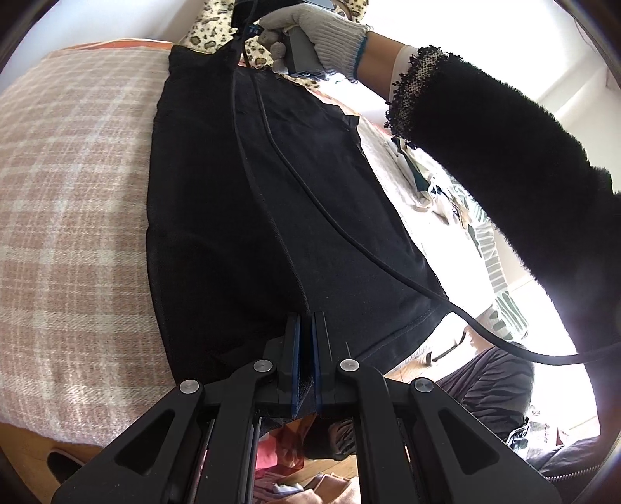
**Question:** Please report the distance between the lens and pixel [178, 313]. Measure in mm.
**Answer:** 121mm

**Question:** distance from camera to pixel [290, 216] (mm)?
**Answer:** 206mm

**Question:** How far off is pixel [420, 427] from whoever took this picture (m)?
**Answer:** 0.050m

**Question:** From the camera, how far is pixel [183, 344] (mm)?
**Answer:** 115mm

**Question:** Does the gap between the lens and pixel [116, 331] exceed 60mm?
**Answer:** yep

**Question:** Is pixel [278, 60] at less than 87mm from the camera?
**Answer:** nope

